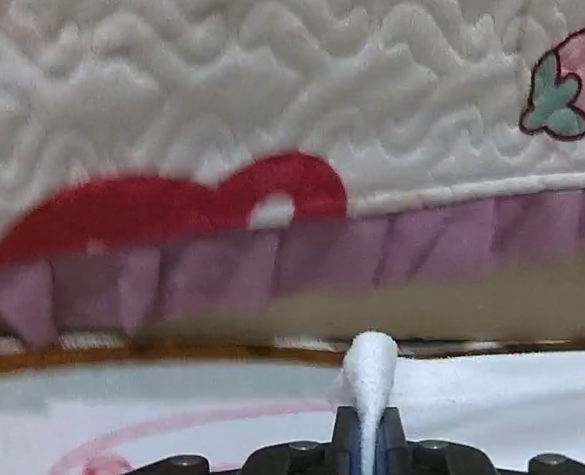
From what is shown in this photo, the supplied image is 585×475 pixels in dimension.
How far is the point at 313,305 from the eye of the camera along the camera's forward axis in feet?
1.007

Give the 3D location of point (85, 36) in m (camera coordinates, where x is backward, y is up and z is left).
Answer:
(-0.215, 0.088, 0.092)

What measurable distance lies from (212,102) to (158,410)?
0.497 feet

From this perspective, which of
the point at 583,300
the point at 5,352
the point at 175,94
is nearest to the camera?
the point at 175,94

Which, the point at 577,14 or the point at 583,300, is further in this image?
the point at 583,300

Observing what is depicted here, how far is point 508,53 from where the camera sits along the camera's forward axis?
25.2 cm

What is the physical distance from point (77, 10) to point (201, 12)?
0.180 feet

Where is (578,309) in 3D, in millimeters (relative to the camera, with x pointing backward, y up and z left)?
(-355, -49, -207)

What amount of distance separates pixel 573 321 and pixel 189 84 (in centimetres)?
31.2

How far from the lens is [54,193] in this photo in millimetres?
244

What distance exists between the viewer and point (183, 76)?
0.232 meters

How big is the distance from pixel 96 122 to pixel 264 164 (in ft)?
0.270

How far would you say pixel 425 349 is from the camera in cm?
34.1

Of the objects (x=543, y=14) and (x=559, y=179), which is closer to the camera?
(x=543, y=14)

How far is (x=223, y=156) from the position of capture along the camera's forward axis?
9.99 inches

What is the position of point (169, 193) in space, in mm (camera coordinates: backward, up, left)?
(-256, 22, 59)

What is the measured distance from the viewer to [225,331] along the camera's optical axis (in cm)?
30.4

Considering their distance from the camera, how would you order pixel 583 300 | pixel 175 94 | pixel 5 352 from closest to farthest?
pixel 175 94 < pixel 5 352 < pixel 583 300

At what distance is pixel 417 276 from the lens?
0.981ft

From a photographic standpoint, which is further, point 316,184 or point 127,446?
point 316,184

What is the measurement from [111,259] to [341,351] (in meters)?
0.146

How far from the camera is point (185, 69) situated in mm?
231

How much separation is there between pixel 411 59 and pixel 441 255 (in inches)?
4.37
